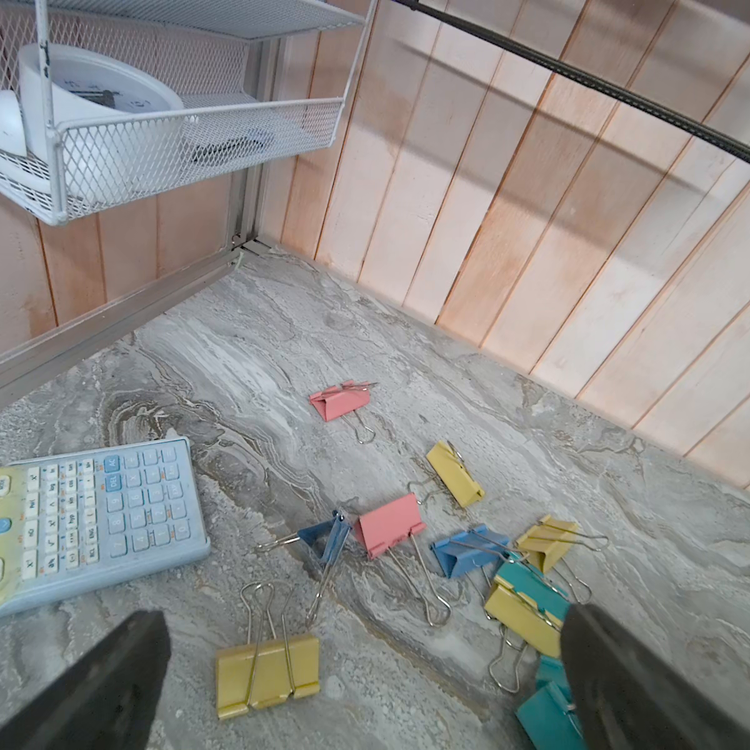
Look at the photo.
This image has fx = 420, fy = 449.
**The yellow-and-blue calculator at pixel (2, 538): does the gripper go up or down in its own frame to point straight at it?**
down

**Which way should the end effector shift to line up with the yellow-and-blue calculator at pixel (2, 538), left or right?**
left

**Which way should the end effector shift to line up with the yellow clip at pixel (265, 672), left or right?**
left

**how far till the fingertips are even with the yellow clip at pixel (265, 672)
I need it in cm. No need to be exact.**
approx. 6 centimeters

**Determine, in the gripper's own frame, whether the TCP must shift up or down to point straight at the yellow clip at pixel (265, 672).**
down

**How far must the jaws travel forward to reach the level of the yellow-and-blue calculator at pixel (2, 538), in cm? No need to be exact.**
approx. 9 centimeters

